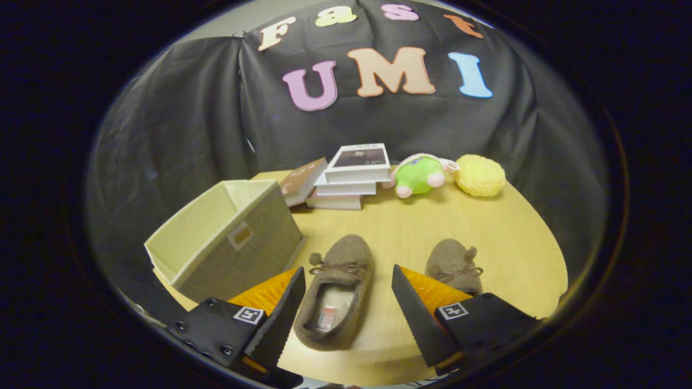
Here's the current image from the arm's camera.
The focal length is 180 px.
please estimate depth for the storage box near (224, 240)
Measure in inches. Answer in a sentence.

The distance between the lens and the storage box near (224, 240) is 7.1in.

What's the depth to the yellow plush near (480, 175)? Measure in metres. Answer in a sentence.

The z-distance from the camera to the yellow plush near (480, 175) is 0.399m.

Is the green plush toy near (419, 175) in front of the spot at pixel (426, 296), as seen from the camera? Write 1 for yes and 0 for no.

0

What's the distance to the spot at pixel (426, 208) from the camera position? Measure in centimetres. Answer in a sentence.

The spot at pixel (426, 208) has a depth from the camera of 42.5cm.

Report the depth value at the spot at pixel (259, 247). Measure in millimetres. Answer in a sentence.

The estimated depth of the spot at pixel (259, 247) from the camera is 249mm.

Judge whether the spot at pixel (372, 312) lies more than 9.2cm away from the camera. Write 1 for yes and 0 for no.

1

